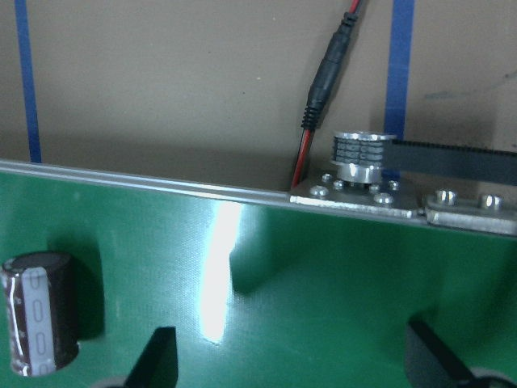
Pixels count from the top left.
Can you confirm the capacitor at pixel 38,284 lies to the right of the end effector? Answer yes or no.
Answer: no
